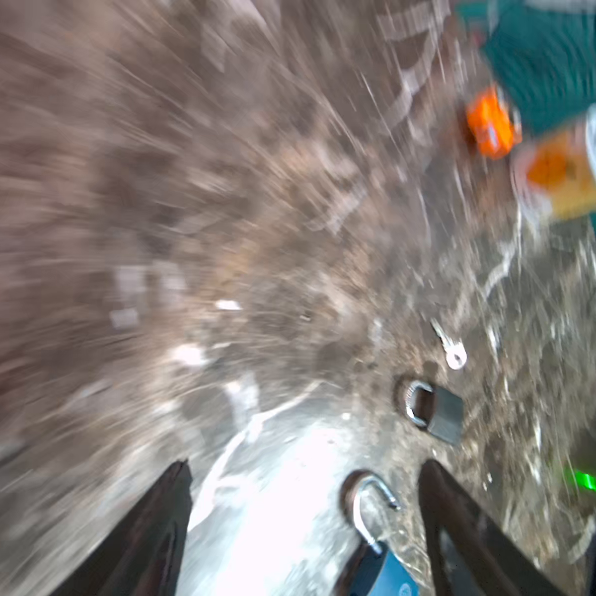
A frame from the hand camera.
Q: The gripper should point straight at the can at (571, 166). How far must it move in each in-plane direction, in inches?
A: right: 9.3 in; up: 1.8 in
Q: How much more must the gripper move forward for its fingers to be level with the can at (571, 166), in inches?
A: 9.2 in
Q: How deep is the grey padlock at (445, 406) relative to the fingertips, in the gripper's pointing direction, in inches?
A: 4.3 in
